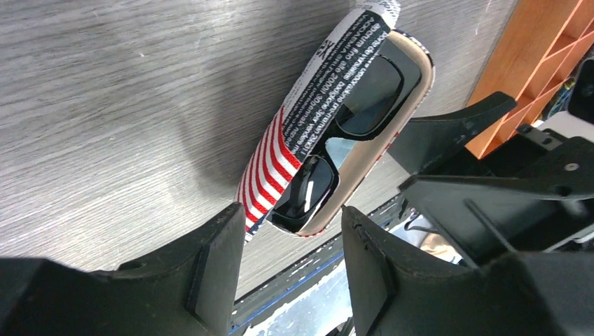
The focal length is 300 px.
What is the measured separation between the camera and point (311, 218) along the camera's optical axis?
0.672ft

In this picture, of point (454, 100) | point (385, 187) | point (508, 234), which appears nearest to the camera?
point (508, 234)

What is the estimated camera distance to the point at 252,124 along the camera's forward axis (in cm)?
19.1

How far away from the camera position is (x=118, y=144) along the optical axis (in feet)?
0.479

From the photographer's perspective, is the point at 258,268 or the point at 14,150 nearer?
the point at 14,150

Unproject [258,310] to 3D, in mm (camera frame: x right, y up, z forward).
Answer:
(-52, -188, 403)

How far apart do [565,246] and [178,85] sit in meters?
0.226

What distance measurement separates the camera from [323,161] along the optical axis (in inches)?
7.66

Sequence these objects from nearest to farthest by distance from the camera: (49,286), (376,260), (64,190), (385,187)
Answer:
1. (49,286)
2. (376,260)
3. (64,190)
4. (385,187)

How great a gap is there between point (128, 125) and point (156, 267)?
0.100 metres

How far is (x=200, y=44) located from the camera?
140 millimetres

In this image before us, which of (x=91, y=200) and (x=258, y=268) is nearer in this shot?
(x=91, y=200)

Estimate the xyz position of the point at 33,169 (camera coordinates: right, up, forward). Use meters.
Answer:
(-0.114, 0.000, 0.130)

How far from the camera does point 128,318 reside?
0.051 meters

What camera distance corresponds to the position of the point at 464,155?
25.6 cm

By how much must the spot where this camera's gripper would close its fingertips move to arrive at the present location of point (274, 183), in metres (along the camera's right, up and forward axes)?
(-0.009, 0.011, 0.007)

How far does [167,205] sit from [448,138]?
0.224 m

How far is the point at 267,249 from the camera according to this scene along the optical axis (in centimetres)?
31.4

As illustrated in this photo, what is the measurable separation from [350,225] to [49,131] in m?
0.129

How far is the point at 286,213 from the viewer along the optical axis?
20.1 centimetres

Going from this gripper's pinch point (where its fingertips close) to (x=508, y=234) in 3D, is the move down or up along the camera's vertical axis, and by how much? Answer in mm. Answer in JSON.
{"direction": "down", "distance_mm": 20}

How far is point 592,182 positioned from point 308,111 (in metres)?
0.153

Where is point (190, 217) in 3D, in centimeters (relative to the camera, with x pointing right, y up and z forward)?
(-7.4, -3.3, 21.1)

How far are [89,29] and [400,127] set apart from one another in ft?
0.525

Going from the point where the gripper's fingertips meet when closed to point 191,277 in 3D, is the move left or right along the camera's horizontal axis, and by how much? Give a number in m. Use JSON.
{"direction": "left", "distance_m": 0.023}

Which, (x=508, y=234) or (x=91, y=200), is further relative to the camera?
(x=508, y=234)

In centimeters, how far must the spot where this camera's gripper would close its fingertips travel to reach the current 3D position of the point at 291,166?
2.0
